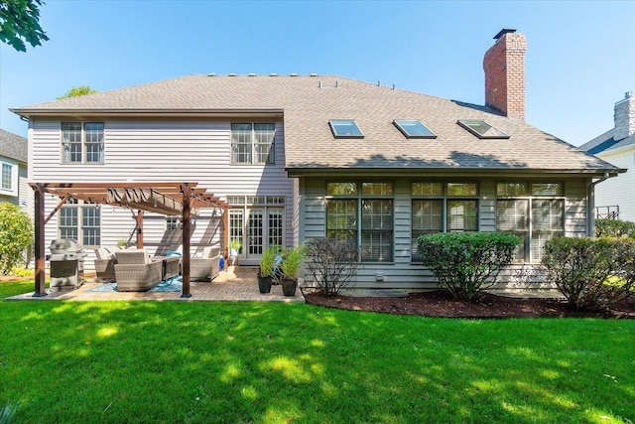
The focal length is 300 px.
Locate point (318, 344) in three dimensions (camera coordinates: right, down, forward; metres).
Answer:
(0.02, 1.69, 3.84)

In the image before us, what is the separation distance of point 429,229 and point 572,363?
13.3ft

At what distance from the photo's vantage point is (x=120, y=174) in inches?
409

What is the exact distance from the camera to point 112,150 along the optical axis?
10422 millimetres

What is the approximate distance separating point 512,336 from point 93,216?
12282mm

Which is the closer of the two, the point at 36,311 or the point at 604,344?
the point at 604,344

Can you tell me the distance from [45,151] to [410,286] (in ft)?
41.3

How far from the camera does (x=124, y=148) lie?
10.4m

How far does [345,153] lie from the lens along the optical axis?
739cm

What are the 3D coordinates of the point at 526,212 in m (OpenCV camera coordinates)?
(5.08, 0.02, 7.28)

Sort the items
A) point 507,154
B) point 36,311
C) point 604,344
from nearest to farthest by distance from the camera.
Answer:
point 604,344 → point 36,311 → point 507,154

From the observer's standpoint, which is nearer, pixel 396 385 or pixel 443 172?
pixel 396 385

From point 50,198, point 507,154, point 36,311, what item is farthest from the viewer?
point 50,198

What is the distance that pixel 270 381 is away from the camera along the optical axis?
3016mm

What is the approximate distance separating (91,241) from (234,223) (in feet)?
16.2

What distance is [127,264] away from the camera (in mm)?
6504

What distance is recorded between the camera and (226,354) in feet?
11.5

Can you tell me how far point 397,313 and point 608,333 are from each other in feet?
9.72

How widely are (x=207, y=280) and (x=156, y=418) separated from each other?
563 centimetres

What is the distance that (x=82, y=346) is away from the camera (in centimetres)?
373

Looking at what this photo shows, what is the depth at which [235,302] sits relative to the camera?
18.6 ft

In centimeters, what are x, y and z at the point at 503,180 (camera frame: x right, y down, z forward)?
(454, -78, 731)

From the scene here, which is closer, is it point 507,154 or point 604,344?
point 604,344
